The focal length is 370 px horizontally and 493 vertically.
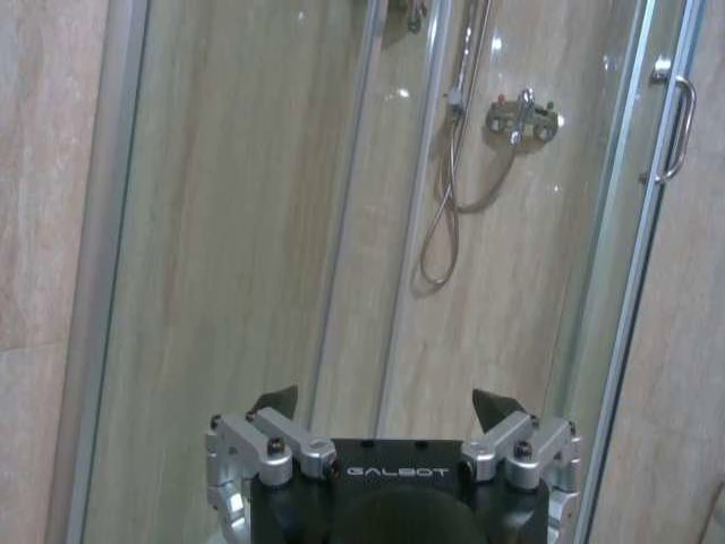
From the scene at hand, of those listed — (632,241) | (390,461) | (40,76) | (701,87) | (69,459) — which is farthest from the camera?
(701,87)

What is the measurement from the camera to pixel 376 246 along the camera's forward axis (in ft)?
4.04

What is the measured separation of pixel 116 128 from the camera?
1.798 feet

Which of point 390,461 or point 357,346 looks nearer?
point 390,461

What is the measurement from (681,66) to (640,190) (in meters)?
0.18

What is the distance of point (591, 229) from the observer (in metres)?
1.00

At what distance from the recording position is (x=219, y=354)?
541 mm

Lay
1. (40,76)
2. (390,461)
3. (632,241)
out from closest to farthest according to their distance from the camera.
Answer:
(390,461)
(40,76)
(632,241)

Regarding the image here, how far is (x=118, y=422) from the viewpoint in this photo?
600 millimetres

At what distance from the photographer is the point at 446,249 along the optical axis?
1.18 m

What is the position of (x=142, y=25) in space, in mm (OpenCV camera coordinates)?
(-334, -282, 546)

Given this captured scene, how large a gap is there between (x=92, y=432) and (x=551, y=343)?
1099mm

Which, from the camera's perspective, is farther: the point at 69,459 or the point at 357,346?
the point at 357,346

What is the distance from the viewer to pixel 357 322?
49.19 inches

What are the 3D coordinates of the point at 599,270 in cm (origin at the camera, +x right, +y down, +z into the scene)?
(56.2, -1.4, 88.0)

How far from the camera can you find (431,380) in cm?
117.7

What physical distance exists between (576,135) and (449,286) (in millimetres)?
502

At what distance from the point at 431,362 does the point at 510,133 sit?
58.7 centimetres

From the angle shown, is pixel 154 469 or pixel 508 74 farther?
pixel 508 74

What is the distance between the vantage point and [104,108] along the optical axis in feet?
1.78

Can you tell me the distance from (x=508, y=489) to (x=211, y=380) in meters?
0.51

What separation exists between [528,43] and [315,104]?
0.68 metres

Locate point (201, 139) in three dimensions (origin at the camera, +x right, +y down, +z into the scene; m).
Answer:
(-0.265, -0.166, 0.590)
